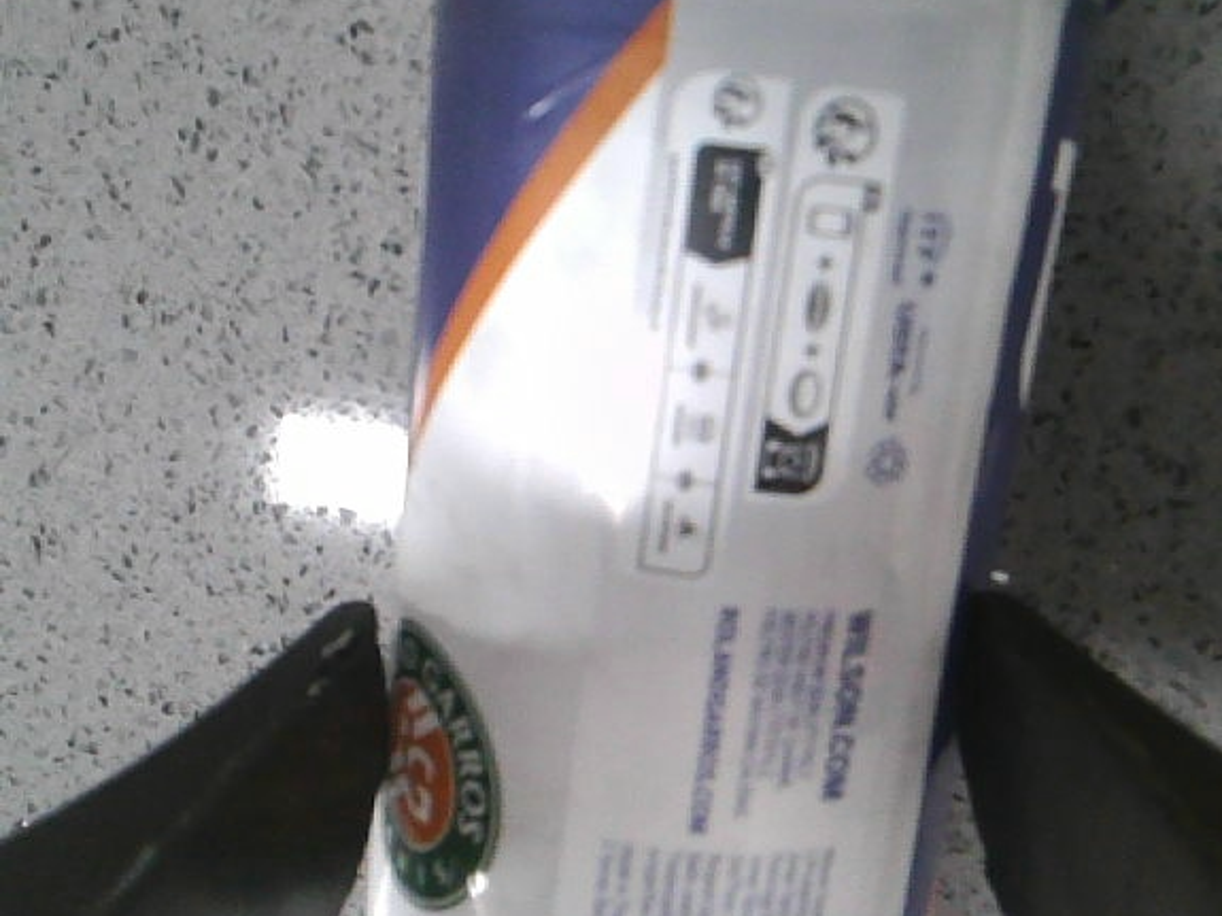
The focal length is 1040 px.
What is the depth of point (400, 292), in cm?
17.1
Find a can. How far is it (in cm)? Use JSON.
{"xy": [753, 149], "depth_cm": 8.6}
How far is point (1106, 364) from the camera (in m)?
0.157
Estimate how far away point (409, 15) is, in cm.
16.4
